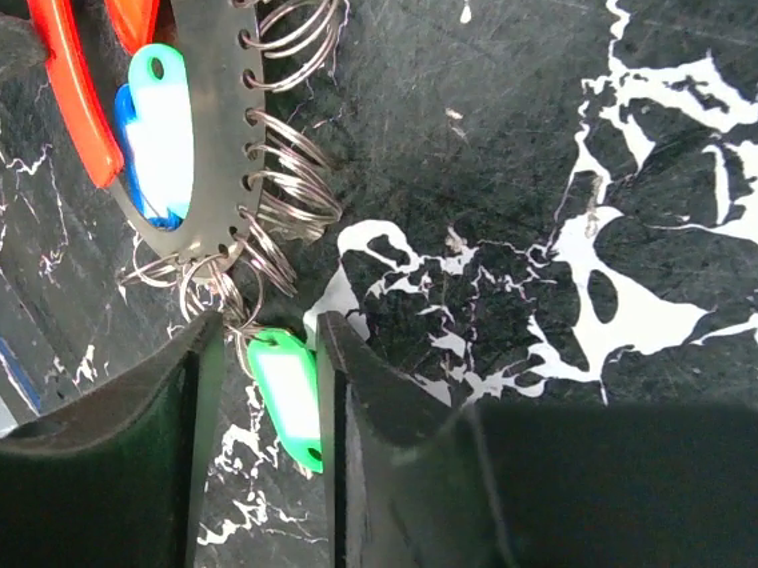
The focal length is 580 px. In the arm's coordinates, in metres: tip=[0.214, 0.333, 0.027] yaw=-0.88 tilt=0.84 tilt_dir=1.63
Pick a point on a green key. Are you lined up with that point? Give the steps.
Green key: at (282, 360)
Spot straight below the gripper: (299, 304)
Offset right in the image ~ -0.001 m
Offset up in the image ~ -0.015 m
Image right, in the arm's axes = (cos(yaw), sin(yaw)) = (cos(-0.88), sin(-0.88)) = (0.637, -0.771)
Image up, in the arm's axes = (-sin(yaw), cos(yaw)) = (0.771, 0.637)
Move = offset right * image right + offset up * image up = -0.001 * (0.637, -0.771) + (-0.015) * (0.771, 0.637) = (-0.012, -0.009) m
Goal = tip + move = (0.214, 0.333) + (-0.012, -0.009) = (0.202, 0.324) m
Length of the move = sqrt((-0.012)**2 + (-0.009)**2) = 0.015 m
Lined up (within 0.02 m)? 0.015 < 0.02, so yes
